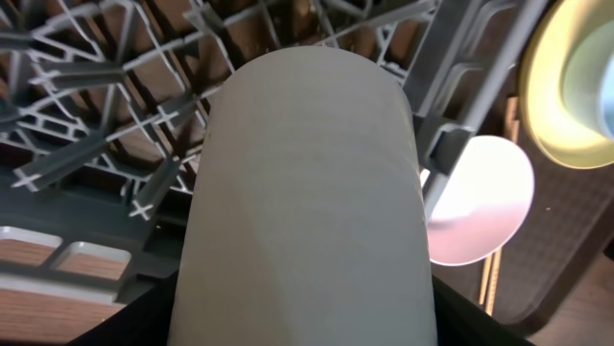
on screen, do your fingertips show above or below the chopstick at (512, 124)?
Below.
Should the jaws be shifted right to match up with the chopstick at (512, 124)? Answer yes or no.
Yes.
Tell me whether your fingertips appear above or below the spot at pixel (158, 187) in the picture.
Below.
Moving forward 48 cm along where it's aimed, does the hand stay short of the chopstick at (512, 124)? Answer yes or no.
No.
